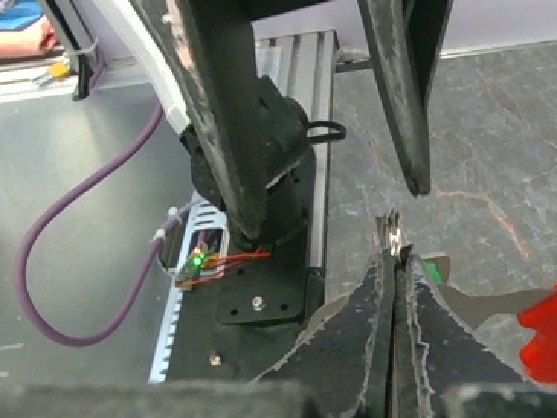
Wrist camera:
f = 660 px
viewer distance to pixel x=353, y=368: 8.3cm
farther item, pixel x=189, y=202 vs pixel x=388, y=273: pixel x=189, y=202
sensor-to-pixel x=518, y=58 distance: 67.5cm
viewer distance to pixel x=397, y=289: 11.7cm
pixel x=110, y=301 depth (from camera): 58.7cm
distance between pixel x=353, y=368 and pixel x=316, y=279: 46.4cm
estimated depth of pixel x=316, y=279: 54.5cm
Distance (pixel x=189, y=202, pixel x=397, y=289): 54.1cm
